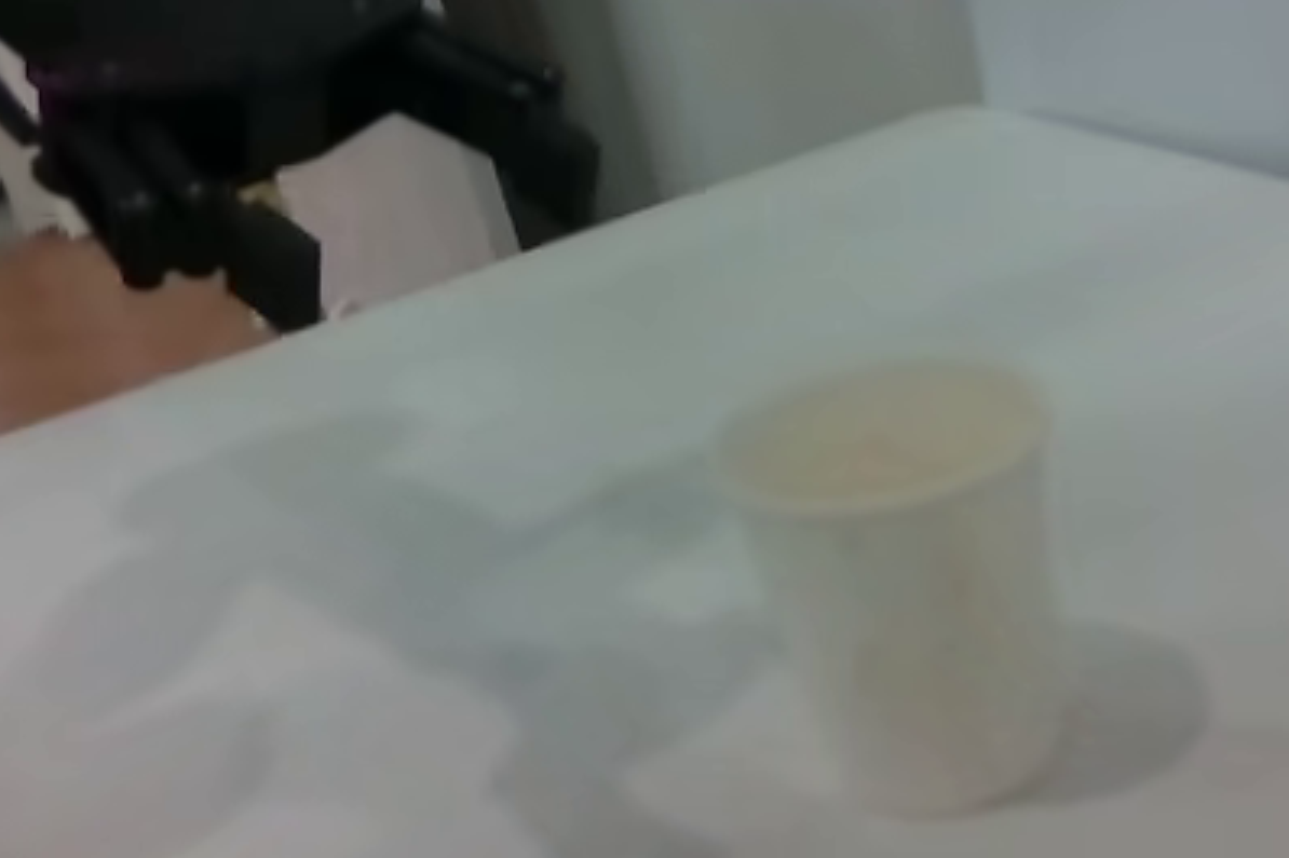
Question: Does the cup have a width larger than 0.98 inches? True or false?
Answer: True.

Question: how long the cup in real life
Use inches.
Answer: 3.7 inches.

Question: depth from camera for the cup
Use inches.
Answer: 15.1 inches.

